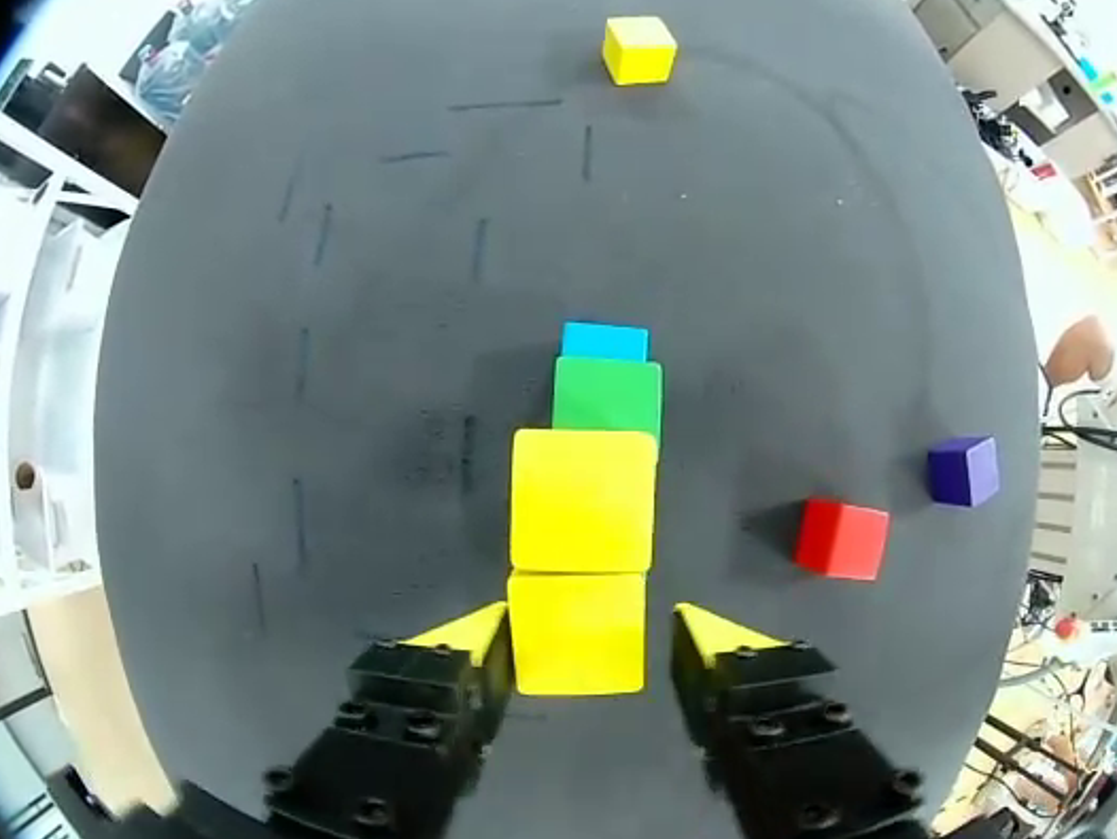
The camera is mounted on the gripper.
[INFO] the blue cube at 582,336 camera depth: 154 mm
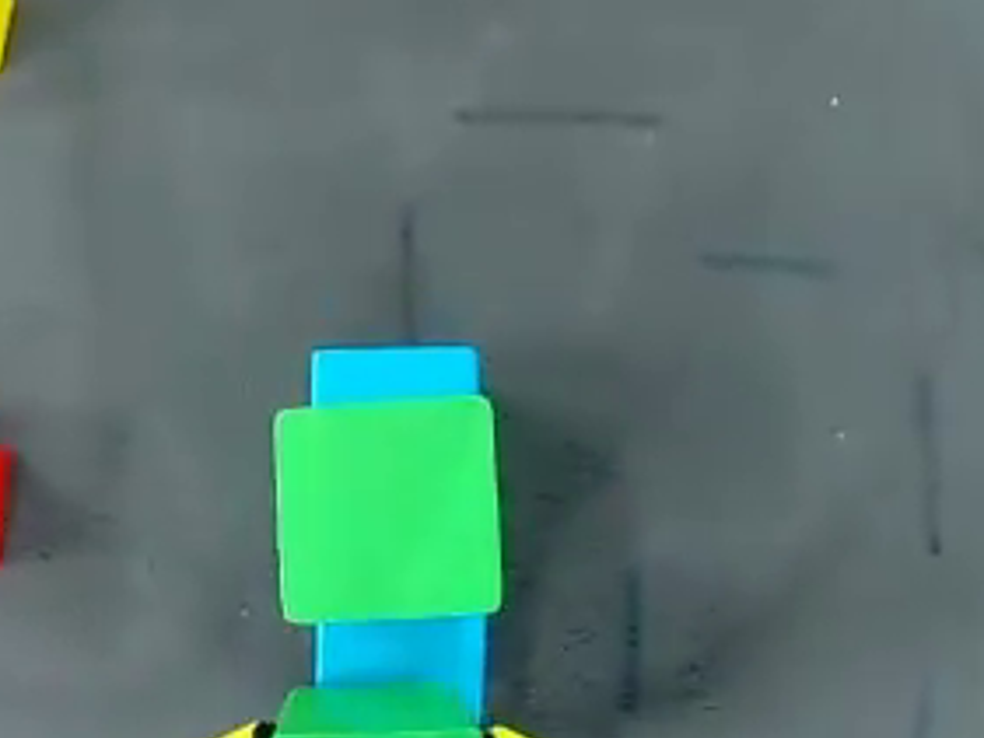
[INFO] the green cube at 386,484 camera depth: 98 mm
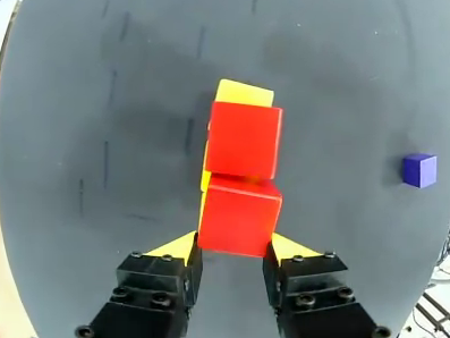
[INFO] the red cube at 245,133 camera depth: 98 mm
